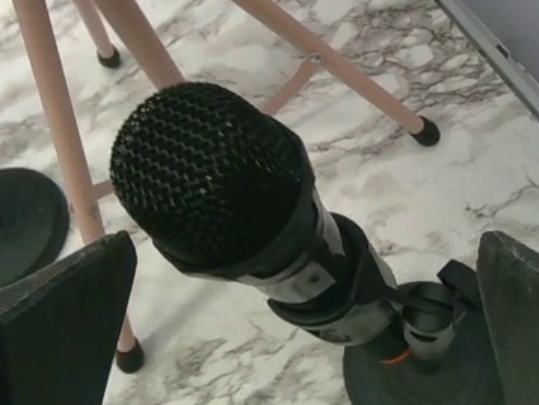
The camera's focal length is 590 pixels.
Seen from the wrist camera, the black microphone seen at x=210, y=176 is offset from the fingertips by 0.02 metres left.
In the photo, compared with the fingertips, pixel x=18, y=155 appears higher.
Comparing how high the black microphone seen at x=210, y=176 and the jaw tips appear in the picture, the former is higher.
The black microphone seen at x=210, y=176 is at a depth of 0.14 metres.
